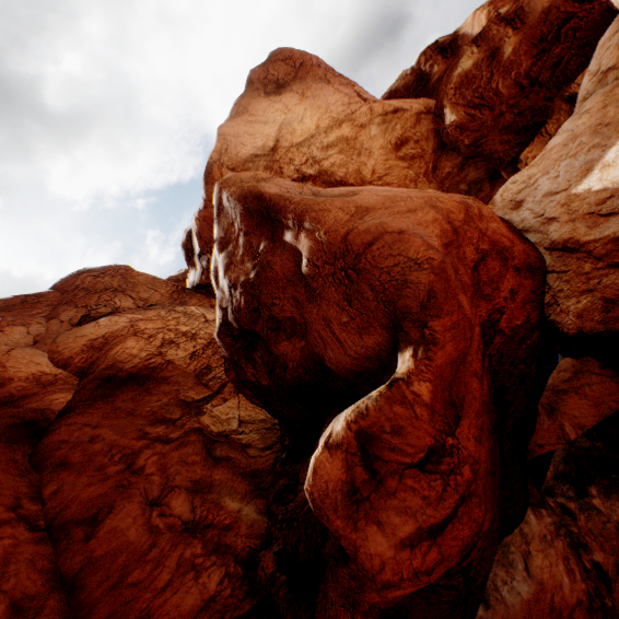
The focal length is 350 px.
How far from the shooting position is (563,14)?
16.7 metres

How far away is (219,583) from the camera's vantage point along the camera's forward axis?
10.9m

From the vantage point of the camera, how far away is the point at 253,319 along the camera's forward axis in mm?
9671

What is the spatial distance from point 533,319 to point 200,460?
12.3 meters

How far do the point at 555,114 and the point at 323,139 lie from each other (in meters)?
11.9

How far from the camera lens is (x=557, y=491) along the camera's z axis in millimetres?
13438

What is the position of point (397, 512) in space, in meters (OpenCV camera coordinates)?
(1.61, 3.72, 6.44)

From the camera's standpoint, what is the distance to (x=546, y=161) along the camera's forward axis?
436 inches

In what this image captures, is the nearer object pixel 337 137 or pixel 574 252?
pixel 574 252

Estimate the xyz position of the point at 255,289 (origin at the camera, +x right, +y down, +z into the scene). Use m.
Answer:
(-1.42, -0.54, 9.14)

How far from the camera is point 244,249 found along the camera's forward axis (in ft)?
31.3

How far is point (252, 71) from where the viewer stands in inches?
1041

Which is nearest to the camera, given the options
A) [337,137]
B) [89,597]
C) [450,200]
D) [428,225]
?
[428,225]

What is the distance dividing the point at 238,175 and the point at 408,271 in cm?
616

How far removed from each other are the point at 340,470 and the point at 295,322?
3.61 metres

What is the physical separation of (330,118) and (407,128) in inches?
186

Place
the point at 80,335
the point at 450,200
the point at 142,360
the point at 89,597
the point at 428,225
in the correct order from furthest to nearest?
1. the point at 80,335
2. the point at 142,360
3. the point at 89,597
4. the point at 450,200
5. the point at 428,225

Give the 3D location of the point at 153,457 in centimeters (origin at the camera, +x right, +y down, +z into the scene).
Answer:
(-563, 534, 1269)

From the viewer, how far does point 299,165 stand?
2160 cm

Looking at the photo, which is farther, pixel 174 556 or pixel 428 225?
pixel 174 556

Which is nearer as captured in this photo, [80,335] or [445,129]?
[80,335]

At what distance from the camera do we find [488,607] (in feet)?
32.7

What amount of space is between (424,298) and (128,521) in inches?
461
